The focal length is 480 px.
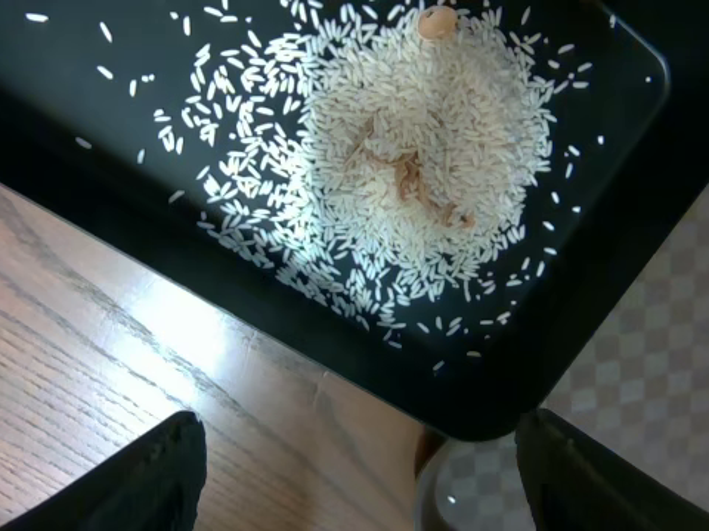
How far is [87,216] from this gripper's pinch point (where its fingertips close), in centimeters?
12.3

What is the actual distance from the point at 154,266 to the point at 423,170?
107 millimetres

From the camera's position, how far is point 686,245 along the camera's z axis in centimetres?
21.8

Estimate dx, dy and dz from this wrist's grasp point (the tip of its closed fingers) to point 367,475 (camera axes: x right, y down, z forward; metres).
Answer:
(0.006, 0.070, 0.140)

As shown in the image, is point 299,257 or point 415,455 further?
point 415,455

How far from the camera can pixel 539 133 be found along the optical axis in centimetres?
19.9

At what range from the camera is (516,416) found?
0.617 ft

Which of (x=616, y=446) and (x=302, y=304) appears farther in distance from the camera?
(x=616, y=446)

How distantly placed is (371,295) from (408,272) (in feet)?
0.063

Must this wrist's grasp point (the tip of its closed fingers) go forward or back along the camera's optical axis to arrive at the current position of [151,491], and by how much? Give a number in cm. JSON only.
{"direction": "back", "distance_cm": 1.7}

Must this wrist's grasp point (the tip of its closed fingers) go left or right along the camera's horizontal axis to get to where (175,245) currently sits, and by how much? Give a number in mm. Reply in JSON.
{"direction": "left", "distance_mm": 69}

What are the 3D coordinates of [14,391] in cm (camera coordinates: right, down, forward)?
(-14.9, 5.5, 20.8)

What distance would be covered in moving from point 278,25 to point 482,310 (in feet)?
0.478

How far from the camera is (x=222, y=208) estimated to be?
0.196 meters

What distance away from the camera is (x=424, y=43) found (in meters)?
0.186

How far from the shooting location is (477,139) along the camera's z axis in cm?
19.3

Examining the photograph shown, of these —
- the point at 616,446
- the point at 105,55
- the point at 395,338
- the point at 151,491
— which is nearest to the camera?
the point at 151,491

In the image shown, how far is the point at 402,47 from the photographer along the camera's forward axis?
0.608 ft

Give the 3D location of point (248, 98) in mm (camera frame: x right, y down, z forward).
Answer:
(-41, -65, 187)

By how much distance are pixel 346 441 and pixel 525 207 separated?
0.448ft

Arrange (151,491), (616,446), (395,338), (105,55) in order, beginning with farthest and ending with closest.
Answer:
1. (616,446)
2. (395,338)
3. (105,55)
4. (151,491)

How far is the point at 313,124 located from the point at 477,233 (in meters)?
0.082

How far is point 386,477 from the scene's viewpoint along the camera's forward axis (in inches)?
9.32

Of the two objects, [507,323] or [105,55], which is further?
[507,323]

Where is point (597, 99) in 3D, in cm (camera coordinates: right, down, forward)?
(10.2, -7.0, 19.9)

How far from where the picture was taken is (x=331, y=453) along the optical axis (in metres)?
0.231

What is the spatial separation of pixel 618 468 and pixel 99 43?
0.205 metres
